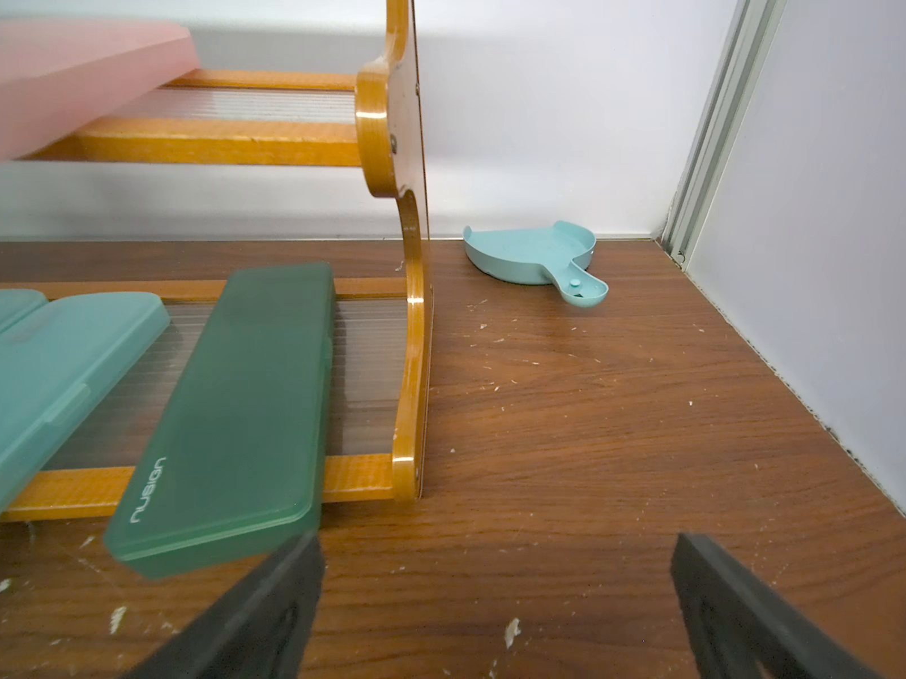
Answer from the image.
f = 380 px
Operator: Is the gripper going to be short of the dark green case at column 225, row 484 even after moving 3 cm in the direction it points? (Y/N)
Robot: Y
Operator: How far away from the fingertips is the teal case at column 59, row 380?
Robot: 27.2 cm
Operator: Which way should I jog the tool to line it up with the dark green case at column 225, row 484, left or right?
Robot: Left
